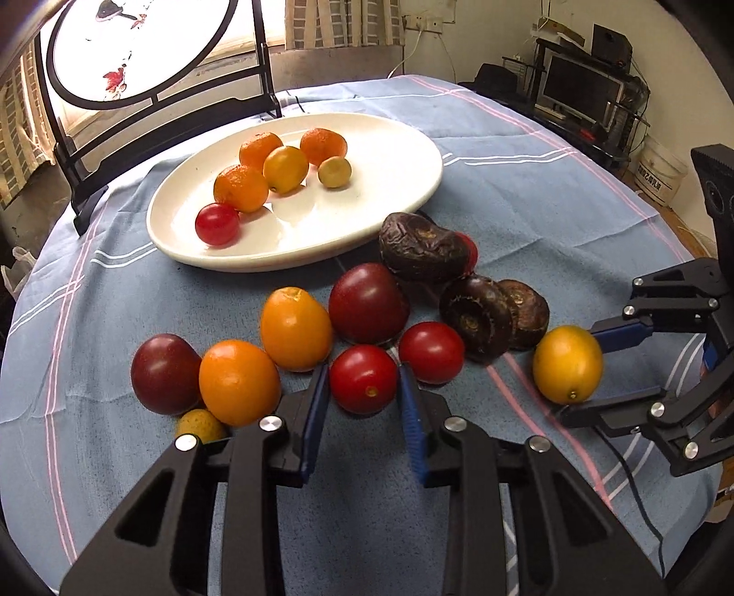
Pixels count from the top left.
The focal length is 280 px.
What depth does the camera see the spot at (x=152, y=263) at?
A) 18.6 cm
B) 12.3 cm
A)
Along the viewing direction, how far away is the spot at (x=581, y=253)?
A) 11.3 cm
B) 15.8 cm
B)
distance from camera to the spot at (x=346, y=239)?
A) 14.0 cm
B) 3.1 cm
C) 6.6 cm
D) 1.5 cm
A)
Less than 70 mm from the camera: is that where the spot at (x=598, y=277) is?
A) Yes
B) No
B)
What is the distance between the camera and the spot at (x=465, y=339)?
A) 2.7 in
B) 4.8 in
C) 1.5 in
B)
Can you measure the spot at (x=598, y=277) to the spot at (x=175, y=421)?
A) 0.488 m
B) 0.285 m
B)
